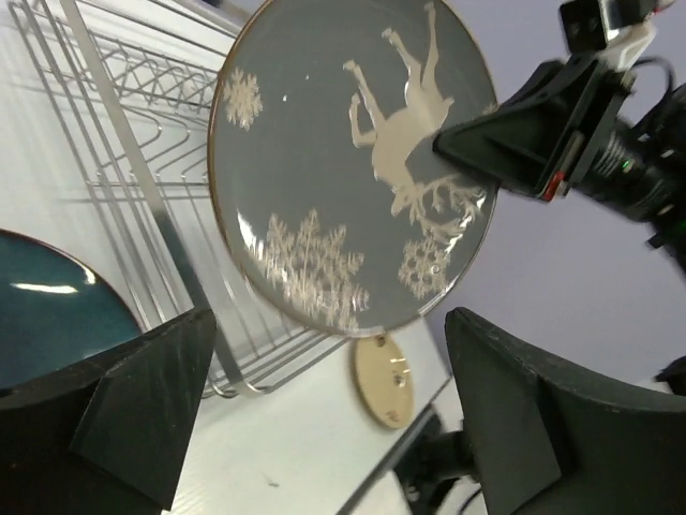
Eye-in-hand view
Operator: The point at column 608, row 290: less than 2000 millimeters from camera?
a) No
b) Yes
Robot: b
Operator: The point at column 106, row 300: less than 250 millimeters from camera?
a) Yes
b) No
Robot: b
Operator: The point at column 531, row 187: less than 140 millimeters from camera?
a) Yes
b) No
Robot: b
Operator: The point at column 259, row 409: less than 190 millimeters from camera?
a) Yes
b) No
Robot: b
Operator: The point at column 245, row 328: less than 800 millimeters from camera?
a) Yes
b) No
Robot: a
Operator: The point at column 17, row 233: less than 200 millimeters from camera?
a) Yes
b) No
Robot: b
